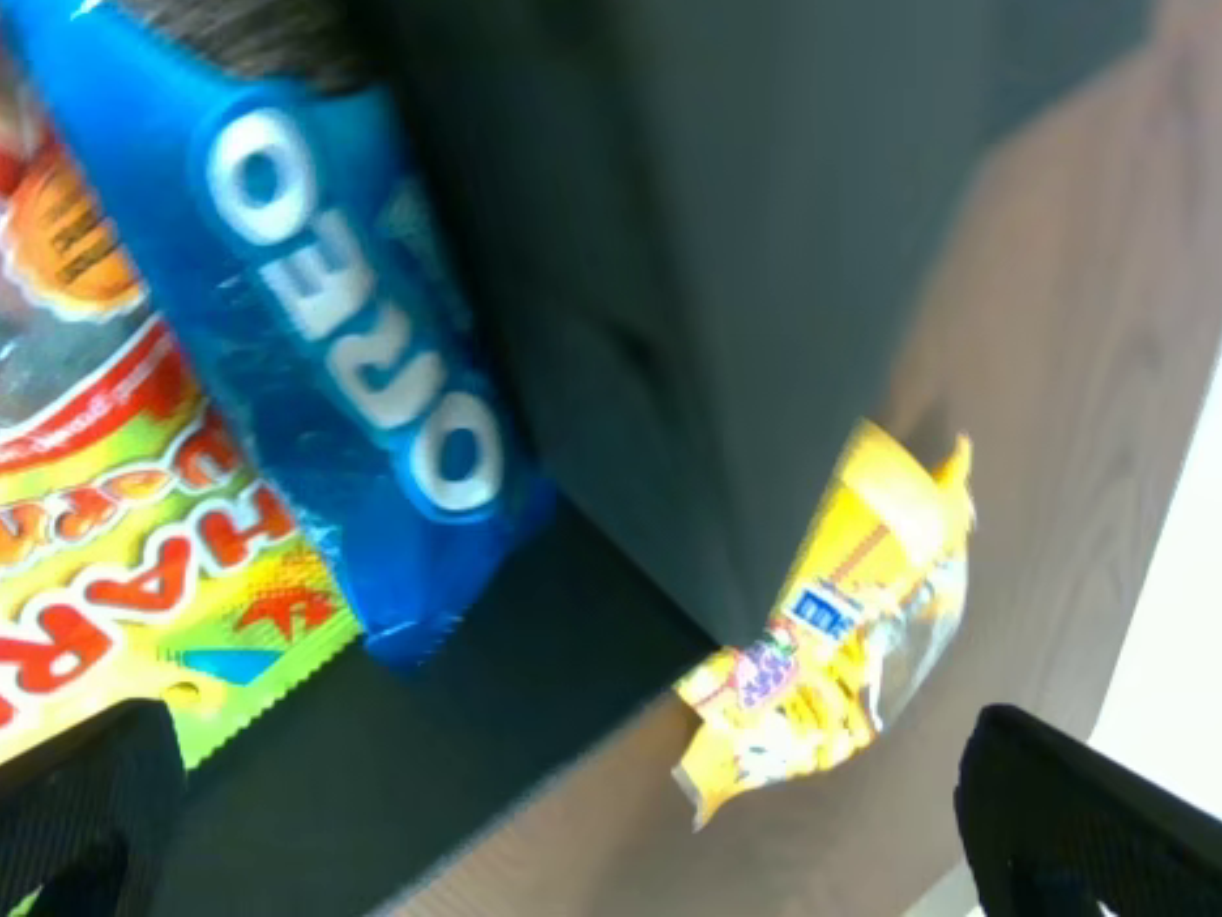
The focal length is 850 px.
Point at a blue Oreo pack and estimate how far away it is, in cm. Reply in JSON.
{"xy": [251, 176], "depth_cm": 10.7}
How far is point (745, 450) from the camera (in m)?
0.139
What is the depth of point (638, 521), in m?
0.151
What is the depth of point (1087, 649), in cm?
61.4
